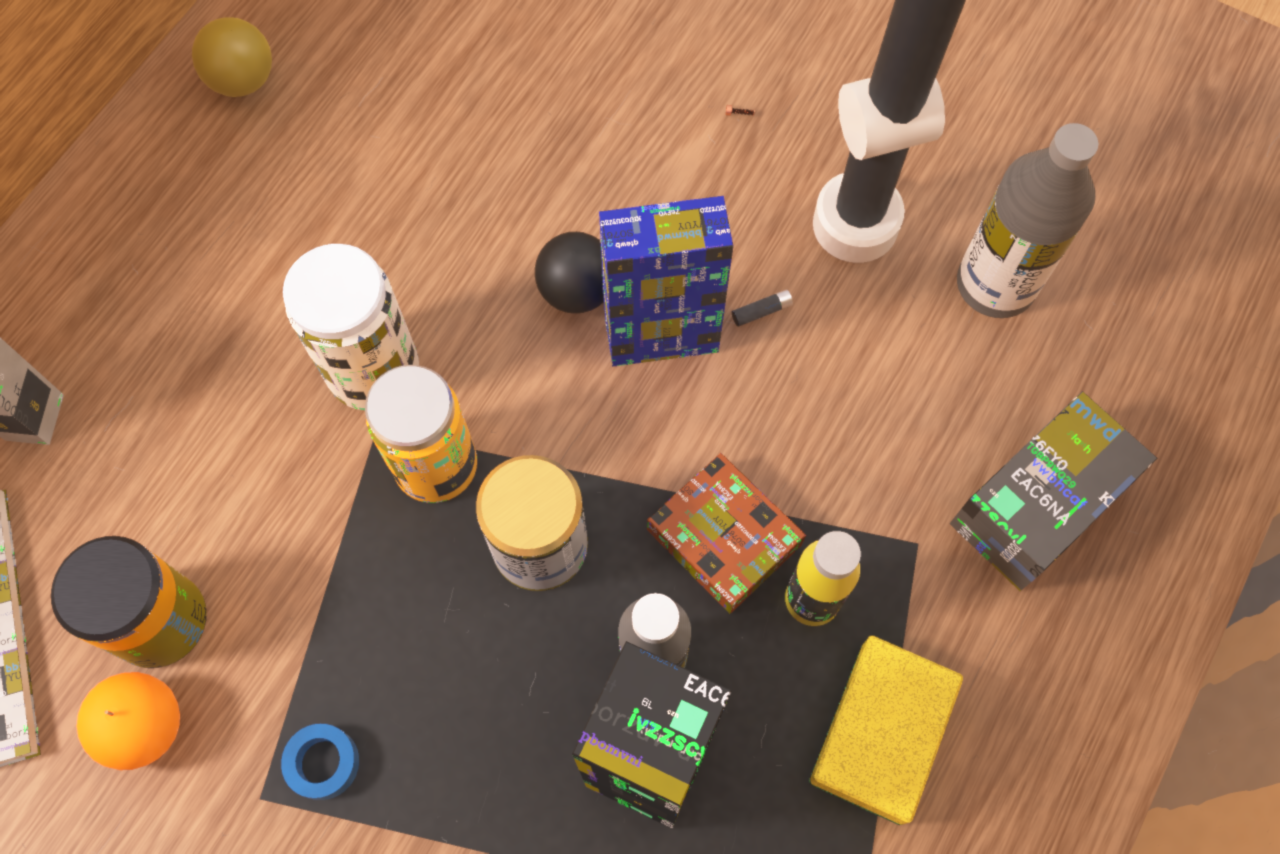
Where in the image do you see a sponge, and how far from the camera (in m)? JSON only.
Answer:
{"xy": [886, 731], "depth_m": 0.912}

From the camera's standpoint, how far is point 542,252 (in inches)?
40.49

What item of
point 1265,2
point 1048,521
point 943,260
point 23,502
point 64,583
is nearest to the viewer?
point 64,583

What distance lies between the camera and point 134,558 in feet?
2.89

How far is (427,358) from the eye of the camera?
105.4 cm

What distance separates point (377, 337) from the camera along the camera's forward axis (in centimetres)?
93.0

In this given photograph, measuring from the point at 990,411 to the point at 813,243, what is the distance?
20.5 centimetres

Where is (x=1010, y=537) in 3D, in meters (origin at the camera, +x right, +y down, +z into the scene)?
(0.270, 0.080, 0.932)

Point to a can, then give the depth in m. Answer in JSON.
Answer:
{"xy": [533, 522], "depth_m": 0.888}

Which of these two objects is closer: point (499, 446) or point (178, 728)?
point (178, 728)

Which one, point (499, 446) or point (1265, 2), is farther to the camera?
point (1265, 2)

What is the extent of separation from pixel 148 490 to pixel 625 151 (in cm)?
48.9

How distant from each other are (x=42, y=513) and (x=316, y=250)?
31.8 centimetres

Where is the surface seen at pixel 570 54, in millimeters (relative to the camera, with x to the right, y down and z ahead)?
(-63, -338, 1161)

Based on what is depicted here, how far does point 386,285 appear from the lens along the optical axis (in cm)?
93.1

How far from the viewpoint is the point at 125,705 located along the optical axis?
0.89 metres

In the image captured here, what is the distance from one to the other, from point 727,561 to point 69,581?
1.520 feet

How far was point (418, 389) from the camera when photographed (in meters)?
0.90

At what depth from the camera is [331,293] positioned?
2.982ft
